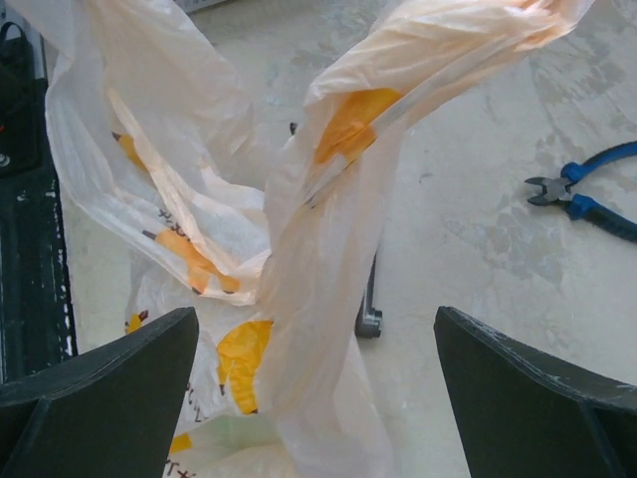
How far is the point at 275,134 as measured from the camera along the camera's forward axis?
1.536 ft

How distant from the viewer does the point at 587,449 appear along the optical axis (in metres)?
0.064

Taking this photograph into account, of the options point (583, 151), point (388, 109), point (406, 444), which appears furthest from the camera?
point (583, 151)

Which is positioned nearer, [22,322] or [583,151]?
[22,322]

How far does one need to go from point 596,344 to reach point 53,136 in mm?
419

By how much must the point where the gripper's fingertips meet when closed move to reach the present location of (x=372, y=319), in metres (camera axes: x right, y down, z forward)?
(0.047, 0.039, 0.214)

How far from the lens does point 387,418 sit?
1.155 ft

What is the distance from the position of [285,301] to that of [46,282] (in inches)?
13.61

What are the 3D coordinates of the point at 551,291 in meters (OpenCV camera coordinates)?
(0.210, 0.047, 0.385)

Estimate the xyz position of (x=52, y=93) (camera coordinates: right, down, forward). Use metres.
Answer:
(-0.116, -0.064, 0.189)

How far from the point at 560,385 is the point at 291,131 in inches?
16.65

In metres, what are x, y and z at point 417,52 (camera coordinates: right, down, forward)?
(0.028, -0.053, 0.124)

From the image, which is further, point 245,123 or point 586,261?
point 586,261

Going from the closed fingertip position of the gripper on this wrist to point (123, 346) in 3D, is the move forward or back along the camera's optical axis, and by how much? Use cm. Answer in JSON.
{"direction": "back", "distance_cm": 4.5}

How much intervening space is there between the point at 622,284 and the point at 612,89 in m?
0.226

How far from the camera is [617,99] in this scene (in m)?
0.461

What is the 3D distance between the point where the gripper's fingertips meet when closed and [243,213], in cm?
11.6

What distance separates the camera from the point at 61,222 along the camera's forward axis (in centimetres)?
44.4

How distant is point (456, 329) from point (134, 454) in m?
0.090

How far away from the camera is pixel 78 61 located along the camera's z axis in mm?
192

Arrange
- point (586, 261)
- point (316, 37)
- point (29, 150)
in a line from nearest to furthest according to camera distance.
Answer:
point (586, 261)
point (29, 150)
point (316, 37)

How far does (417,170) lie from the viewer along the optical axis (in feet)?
1.449

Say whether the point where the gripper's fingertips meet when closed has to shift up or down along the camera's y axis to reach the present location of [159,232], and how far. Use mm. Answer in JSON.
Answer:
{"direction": "up", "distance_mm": 31}

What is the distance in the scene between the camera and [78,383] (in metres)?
0.079

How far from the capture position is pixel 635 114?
1.485 feet

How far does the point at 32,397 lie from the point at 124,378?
0.026 metres
